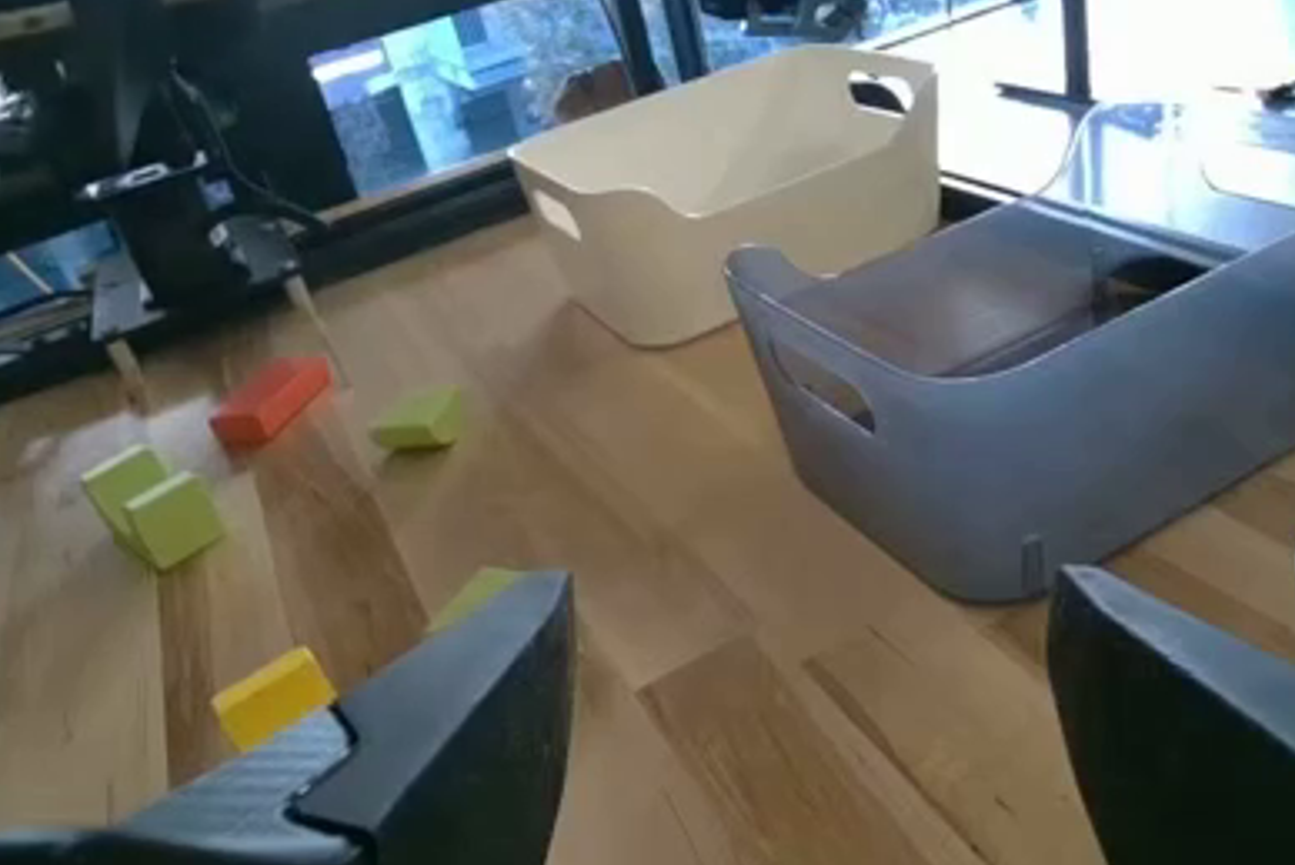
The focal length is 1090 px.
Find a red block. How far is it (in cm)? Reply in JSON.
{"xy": [275, 395], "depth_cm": 52.9}
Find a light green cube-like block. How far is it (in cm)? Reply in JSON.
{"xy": [178, 526], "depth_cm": 43.4}
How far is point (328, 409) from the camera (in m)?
0.53
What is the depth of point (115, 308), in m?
0.65
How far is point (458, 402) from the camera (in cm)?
48.7
